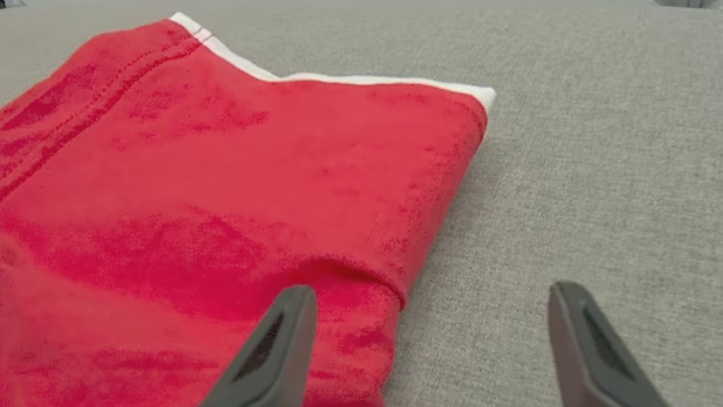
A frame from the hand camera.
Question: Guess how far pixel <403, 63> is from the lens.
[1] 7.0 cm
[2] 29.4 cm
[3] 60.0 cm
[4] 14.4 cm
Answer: 2

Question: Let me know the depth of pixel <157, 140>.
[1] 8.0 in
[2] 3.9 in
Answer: 1

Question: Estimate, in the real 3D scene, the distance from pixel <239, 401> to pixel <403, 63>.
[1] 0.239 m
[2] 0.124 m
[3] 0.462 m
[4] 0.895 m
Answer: 1

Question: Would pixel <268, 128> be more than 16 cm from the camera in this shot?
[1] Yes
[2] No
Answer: 1

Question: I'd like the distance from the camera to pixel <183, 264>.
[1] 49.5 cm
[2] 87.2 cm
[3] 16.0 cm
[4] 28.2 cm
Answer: 3

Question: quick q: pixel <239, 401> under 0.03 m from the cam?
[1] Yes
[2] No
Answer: 2

